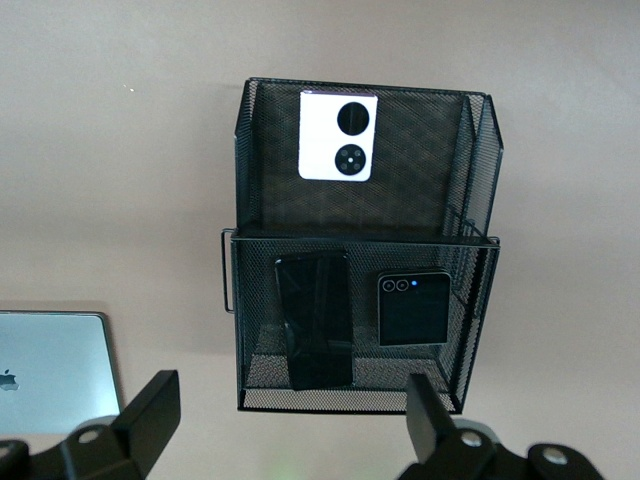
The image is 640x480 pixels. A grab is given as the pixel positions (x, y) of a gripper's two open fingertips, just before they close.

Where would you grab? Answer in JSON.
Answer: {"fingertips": [[292, 132], [376, 137]]}

